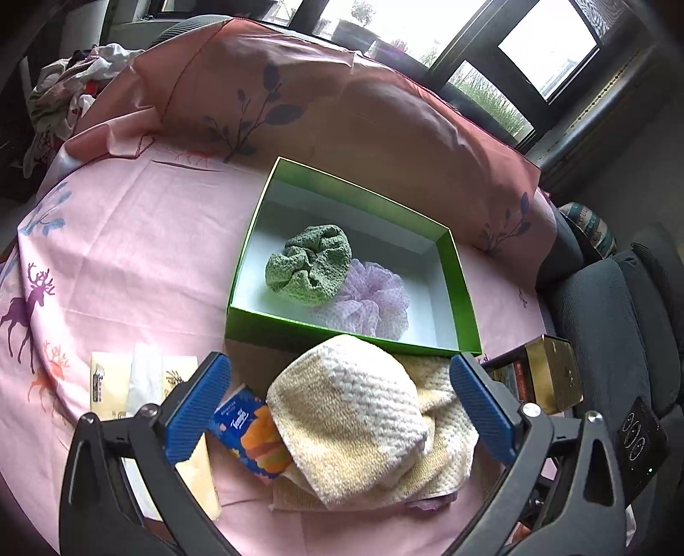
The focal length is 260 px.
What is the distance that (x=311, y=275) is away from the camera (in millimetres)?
253

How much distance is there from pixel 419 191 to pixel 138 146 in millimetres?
498

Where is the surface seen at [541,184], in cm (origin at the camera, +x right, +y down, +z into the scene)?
(95.7, -46.1, 93.5)

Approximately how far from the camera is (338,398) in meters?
0.158

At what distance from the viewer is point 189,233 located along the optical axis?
0.254 meters

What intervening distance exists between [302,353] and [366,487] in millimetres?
142

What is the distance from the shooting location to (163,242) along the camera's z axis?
0.765 feet

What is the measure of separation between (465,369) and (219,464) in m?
0.204

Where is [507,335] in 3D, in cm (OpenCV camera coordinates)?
(32.8, 11.2, 44.1)

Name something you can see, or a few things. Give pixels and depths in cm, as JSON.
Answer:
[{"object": "cream knitted towel", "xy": [355, 424], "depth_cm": 15.2}, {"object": "green box", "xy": [464, 295], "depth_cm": 31.5}]

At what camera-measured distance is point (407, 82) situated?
1.262 feet

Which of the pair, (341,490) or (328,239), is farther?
(328,239)

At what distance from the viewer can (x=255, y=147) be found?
0.388 metres

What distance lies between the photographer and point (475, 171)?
46.1 centimetres

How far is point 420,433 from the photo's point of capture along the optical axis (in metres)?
0.154

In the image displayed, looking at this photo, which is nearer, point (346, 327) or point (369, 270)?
point (346, 327)

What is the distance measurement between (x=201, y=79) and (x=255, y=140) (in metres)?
0.152

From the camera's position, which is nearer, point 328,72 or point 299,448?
point 299,448
